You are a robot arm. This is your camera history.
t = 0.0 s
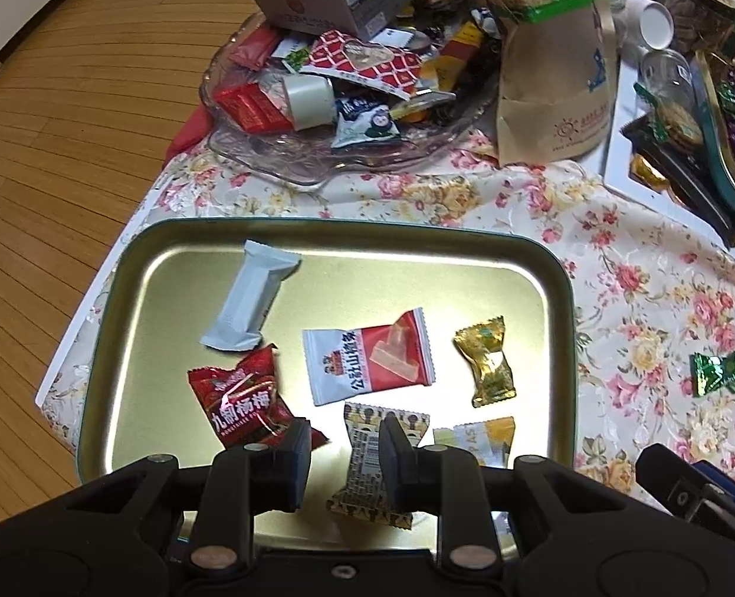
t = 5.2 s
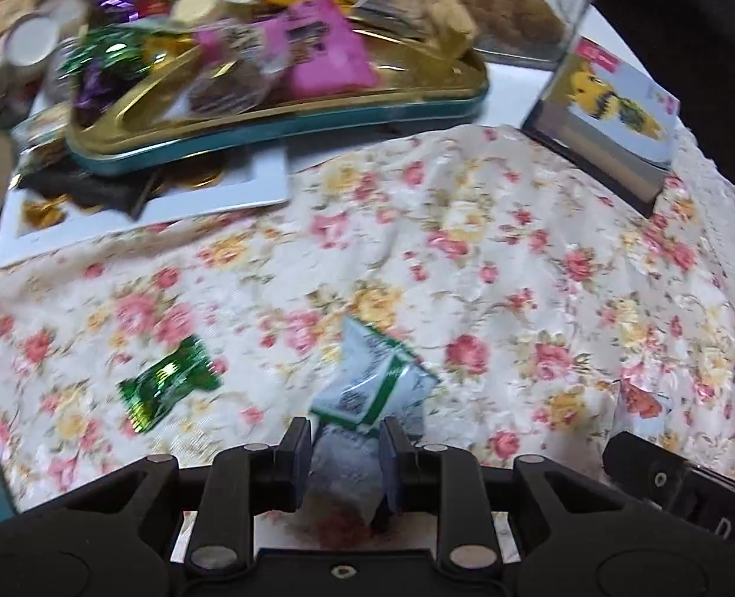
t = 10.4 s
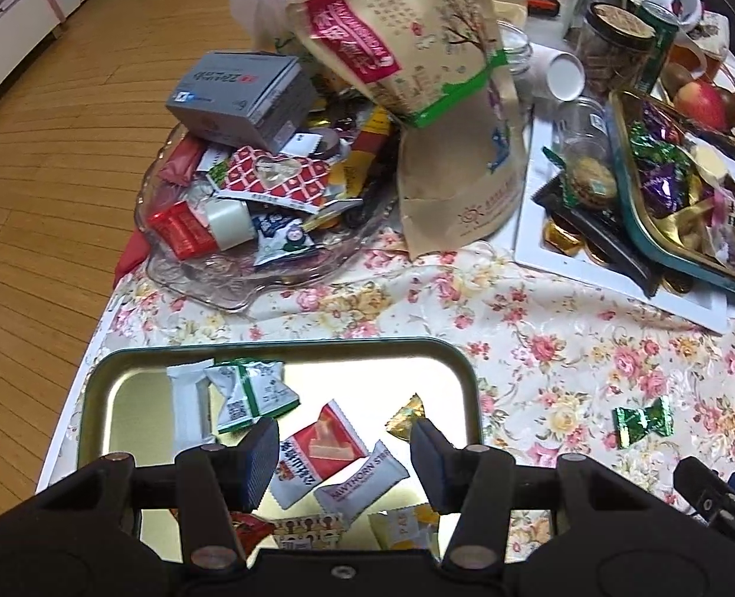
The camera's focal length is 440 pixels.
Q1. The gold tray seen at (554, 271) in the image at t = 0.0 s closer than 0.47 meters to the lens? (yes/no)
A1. Yes

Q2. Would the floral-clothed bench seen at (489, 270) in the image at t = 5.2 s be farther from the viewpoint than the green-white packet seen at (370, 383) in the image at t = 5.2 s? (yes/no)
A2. Yes

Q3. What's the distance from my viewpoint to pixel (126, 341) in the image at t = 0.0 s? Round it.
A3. 0.28 meters

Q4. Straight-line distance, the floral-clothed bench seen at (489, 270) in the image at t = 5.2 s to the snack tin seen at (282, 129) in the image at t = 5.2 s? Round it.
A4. 0.15 meters

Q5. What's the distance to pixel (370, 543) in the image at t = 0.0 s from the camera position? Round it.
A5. 0.23 meters

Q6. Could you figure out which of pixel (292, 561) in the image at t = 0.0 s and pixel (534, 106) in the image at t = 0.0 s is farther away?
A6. Pixel (534, 106) in the image at t = 0.0 s

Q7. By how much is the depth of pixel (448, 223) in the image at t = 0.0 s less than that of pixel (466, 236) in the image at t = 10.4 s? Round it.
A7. 0.05 meters

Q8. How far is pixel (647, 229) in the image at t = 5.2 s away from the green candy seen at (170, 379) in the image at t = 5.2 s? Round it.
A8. 0.35 meters

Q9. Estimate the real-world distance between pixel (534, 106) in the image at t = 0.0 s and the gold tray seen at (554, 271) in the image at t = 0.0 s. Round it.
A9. 0.12 meters

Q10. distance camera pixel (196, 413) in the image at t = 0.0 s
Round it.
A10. 0.26 meters

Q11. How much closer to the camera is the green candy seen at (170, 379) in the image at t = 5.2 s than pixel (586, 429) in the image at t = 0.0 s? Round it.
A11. 0.03 meters

